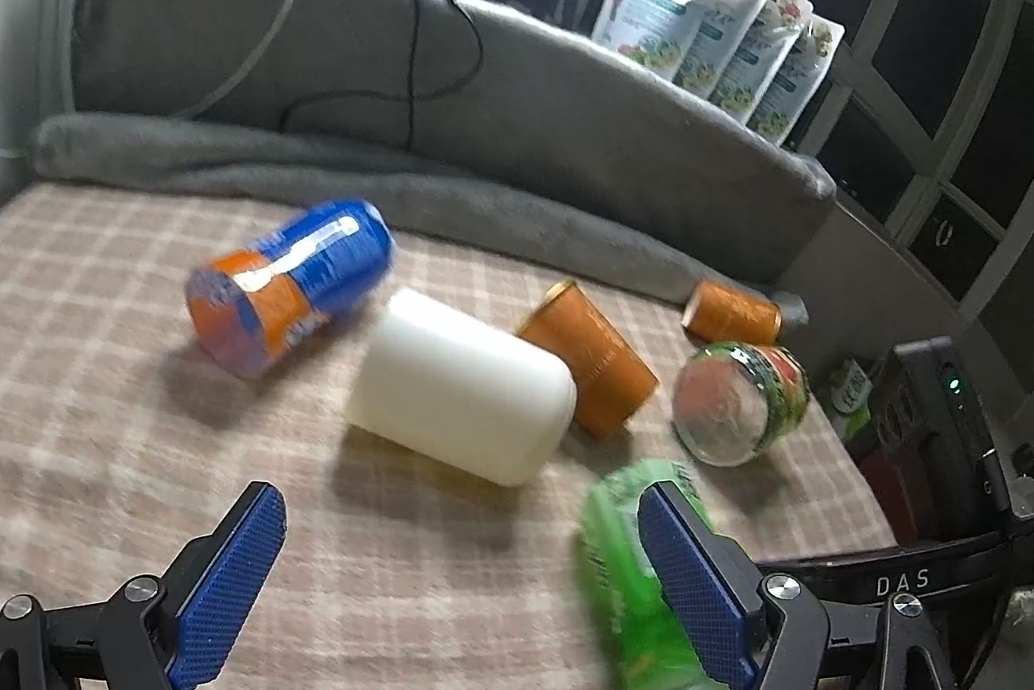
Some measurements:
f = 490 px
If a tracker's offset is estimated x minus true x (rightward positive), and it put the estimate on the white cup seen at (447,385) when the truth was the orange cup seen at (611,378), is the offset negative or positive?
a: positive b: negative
b
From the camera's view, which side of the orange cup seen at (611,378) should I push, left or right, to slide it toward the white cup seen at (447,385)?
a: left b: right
b
